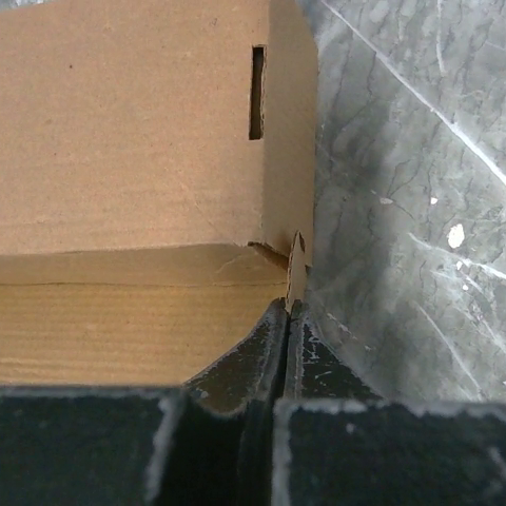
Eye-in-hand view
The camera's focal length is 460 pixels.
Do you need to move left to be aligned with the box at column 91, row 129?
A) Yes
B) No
A)
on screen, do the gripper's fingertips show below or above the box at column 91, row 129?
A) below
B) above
A)
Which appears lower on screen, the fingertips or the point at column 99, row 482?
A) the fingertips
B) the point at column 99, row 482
B)
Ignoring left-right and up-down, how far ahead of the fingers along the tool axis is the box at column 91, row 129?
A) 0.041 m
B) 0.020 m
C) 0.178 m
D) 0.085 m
A)
